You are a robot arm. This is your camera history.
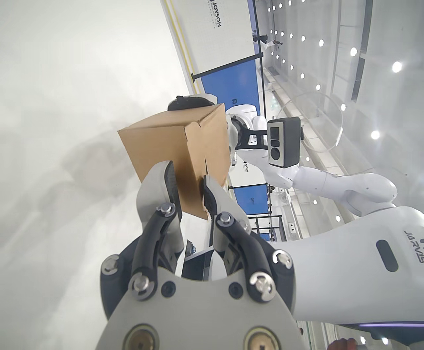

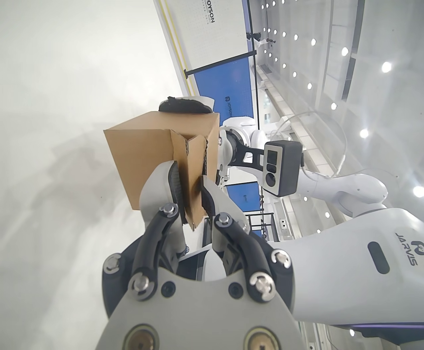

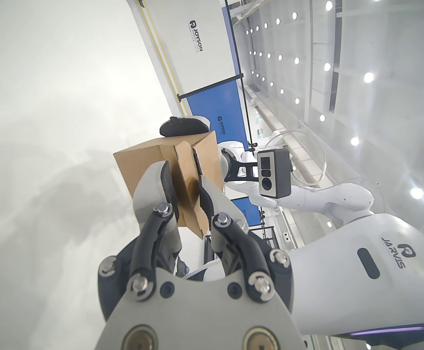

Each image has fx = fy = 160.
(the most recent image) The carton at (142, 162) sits 0.4 feet from the camera.
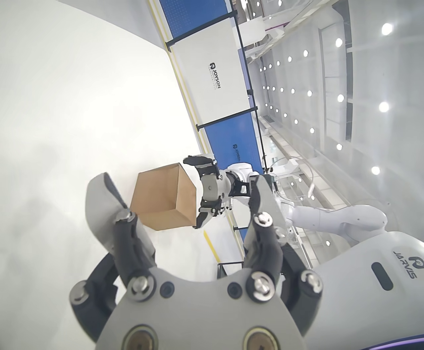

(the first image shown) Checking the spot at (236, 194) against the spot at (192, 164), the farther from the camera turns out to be the spot at (236, 194).
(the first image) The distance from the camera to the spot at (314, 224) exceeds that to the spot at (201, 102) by 16.1 feet.
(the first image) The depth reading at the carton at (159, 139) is 0.4 feet.
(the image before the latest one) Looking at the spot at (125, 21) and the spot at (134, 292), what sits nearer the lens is the spot at (134, 292).
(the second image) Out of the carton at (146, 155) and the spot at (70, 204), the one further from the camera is the spot at (70, 204).
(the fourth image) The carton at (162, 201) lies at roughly 0.8 feet from the camera.
